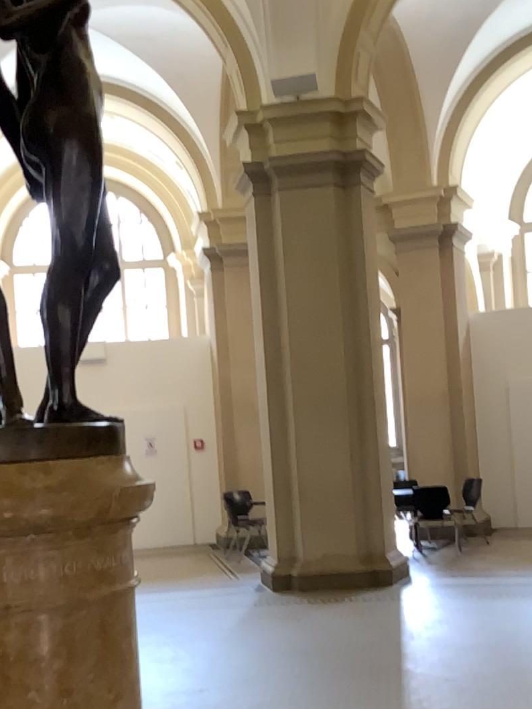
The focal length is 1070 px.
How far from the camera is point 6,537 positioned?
1584 millimetres

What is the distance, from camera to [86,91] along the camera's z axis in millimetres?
1802

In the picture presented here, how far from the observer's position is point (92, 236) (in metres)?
1.84

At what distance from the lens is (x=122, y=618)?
68.6 inches

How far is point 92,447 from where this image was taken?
1.72 m

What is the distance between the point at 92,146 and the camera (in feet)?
5.98

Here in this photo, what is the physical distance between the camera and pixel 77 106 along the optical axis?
70.7 inches

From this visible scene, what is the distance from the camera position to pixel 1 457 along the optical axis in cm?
161

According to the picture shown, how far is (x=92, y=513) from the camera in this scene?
167cm
